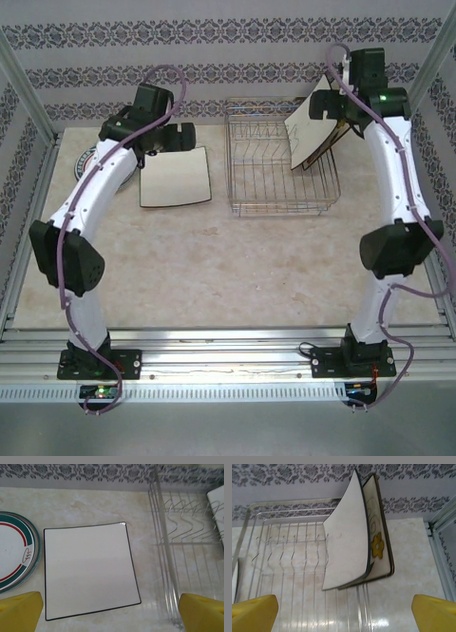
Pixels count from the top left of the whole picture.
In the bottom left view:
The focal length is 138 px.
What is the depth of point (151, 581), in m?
0.36
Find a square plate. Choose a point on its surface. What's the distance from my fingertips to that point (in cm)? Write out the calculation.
Where the fingertips would meet: at (110, 599), depth ≈ 9.4 cm
Square plate: at (89, 569), depth ≈ 35.2 cm
Ahead = object depth − fingertip depth = 35.2 − 9.4 = 25.8 cm
Right of the fingertips ≈ -5.2 cm
Down from the fingertips ≈ 1.7 cm
Straight-line distance = √(ahead² + right² + down²) = √(25.8² + (-5.2)² + 1.7²) = 26.4 cm
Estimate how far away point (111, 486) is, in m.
0.41
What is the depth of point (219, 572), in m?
0.39
